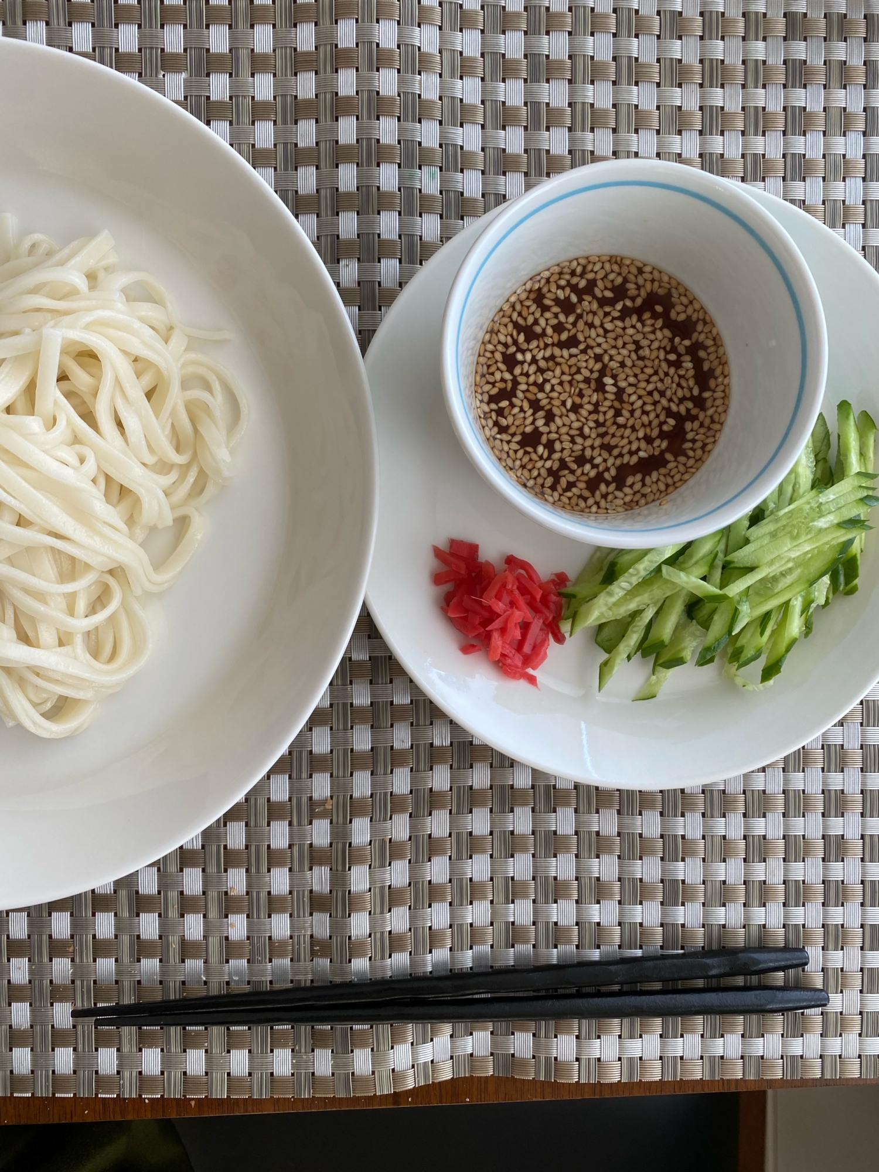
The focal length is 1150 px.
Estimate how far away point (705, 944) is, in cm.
35.9
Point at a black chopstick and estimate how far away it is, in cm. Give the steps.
Location: (492, 1009)
Endpoints: (105, 1021), (826, 997)
Apparent span = √((826 - 105)² + (1021 - 997)²) = 721 px
True span ≈ 21.8 cm
Depth = focal length · true span / apparent span = 1150 · 21.8 / 721 = 34.8 cm
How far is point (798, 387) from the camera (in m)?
0.306
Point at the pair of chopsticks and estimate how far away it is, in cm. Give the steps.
Location: (499, 995)
Endpoints: (71, 1012), (821, 989)
Apparent span = √((821 - 71)² + (1012 - 989)²) = 750 px
True span ≈ 22.6 cm
Depth = focal length · true span / apparent span = 1150 · 22.6 / 750 = 34.7 cm
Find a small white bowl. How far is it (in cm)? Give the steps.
Location: (712, 272)
Endpoints: (526, 194), (790, 465)
Apparent span = √((790 - 526)² + (465 - 194)²) = 378 px
True span ≈ 10.2 cm
Depth = focal length · true span / apparent span = 1150 · 10.2 / 378 = 31.0 cm
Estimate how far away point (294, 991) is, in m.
0.345
